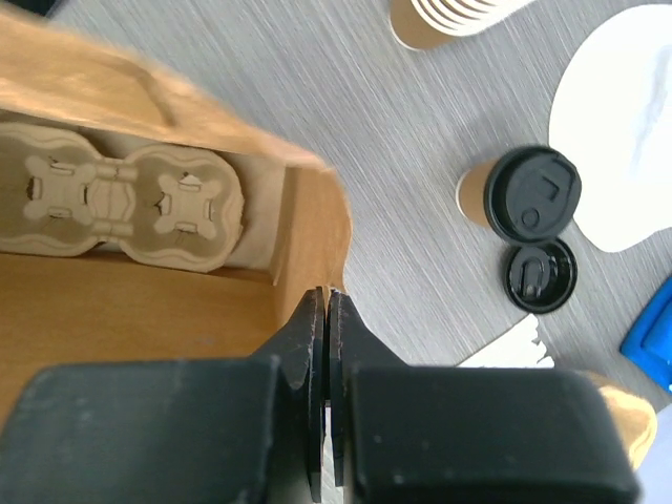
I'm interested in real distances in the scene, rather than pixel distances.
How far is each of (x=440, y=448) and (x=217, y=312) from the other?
28.0cm

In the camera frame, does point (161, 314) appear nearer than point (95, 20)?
Yes

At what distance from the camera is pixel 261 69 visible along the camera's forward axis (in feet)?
1.271

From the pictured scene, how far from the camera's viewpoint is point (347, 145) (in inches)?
16.27

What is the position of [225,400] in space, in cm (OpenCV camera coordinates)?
(-0.9, 1.2, 3.3)

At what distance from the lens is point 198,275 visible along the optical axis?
0.355 m

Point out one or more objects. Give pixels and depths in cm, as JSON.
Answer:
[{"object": "loose black lid", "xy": [541, 275], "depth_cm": 46.8}, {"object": "tan pulp tray", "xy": [114, 197], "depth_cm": 35.2}, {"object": "takeout coffee", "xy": [522, 189], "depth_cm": 34.1}]

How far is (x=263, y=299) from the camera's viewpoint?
32.8cm

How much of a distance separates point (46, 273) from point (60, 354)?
0.123 meters

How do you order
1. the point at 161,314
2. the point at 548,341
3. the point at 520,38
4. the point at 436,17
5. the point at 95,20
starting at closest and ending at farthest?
1. the point at 161,314
2. the point at 436,17
3. the point at 95,20
4. the point at 520,38
5. the point at 548,341

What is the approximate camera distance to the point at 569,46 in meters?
0.439

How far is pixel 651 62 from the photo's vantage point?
391mm

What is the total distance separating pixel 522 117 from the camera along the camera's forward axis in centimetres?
44.2

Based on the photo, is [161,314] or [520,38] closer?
[161,314]

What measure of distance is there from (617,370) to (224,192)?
52.6 centimetres

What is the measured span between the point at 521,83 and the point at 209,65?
12.61 inches

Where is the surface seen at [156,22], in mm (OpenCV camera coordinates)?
(-162, -205, 365)

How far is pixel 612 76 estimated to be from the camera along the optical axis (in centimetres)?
42.6
